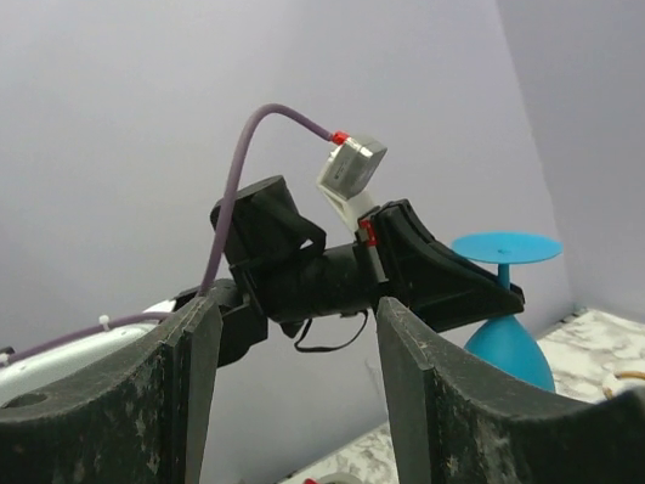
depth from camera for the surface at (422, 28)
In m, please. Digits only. 0.798
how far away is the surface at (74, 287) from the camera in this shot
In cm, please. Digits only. 68.2
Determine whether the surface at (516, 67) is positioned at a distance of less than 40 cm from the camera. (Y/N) N
